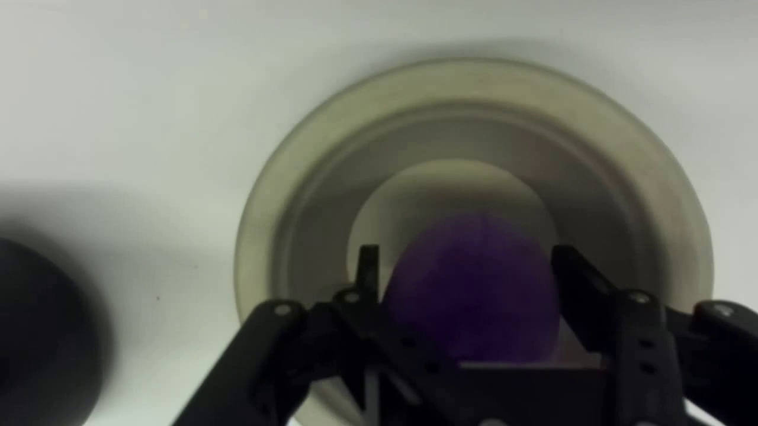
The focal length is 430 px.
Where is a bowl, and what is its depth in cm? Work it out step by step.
Position in the image: (453, 136)
Edge pixels: (252, 191), (688, 181)
Apparent size = sqrt((688 - 252)^2 + (191 - 181)^2) = 436 px
True size ≈ 15.4 cm
Depth = focal length * true size / apparent size = 430 * 15.4 / 436 = 15.2 cm
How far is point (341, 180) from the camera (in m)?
0.167
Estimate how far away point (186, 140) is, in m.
0.185
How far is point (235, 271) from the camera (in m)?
0.162
